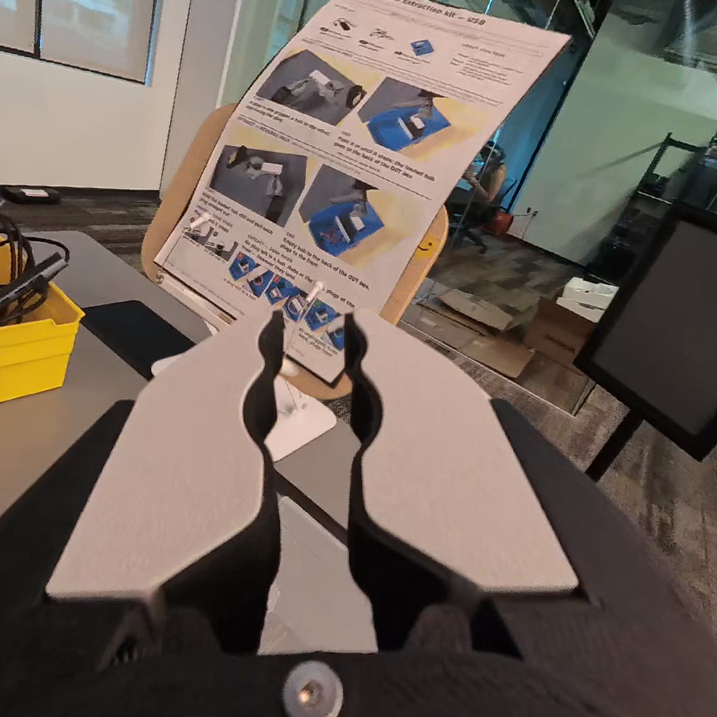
Going straight from the surface at x=142, y=175 to the surface at x=542, y=408 covers 3.062 metres.
Going straight from the surface at x=106, y=296 to the surface at x=385, y=615 covers 0.630 metres.
Going straight from the surface at x=93, y=256 to the surface at x=124, y=194 covers 3.039 metres.
